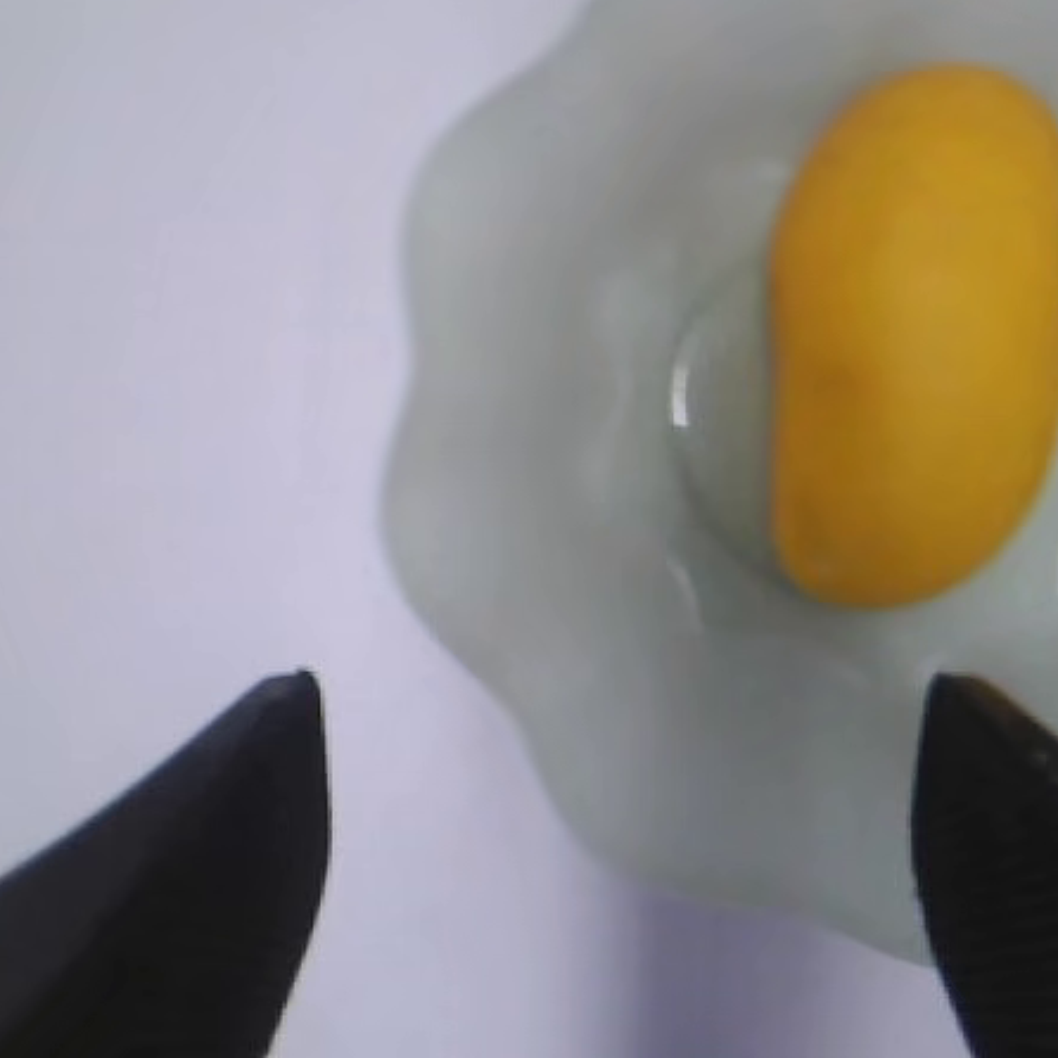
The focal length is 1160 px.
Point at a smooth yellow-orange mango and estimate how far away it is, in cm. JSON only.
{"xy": [926, 250], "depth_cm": 23.6}
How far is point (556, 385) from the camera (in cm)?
25.4
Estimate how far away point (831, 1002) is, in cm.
28.4
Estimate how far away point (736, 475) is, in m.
0.28
